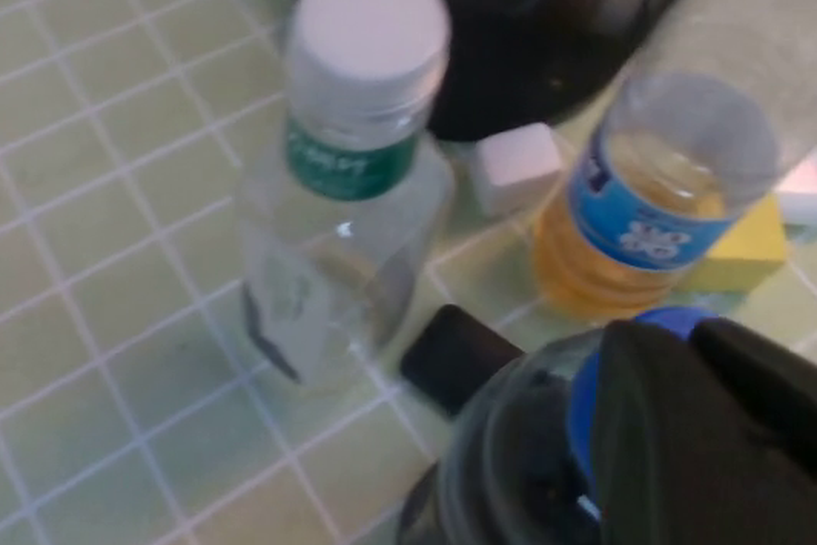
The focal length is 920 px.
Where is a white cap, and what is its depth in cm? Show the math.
Pixel: (372, 26)
Opposite edges: (291, 38), (449, 38)
Size in the image = 449 - 291 = 158 px
True size: about 3.9 cm
Depth = focal length * true size / size in the image = 920 * 3.9 / 158 = 22.7 cm
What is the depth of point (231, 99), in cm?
46.4
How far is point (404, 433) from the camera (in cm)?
38.2
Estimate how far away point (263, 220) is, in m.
0.289
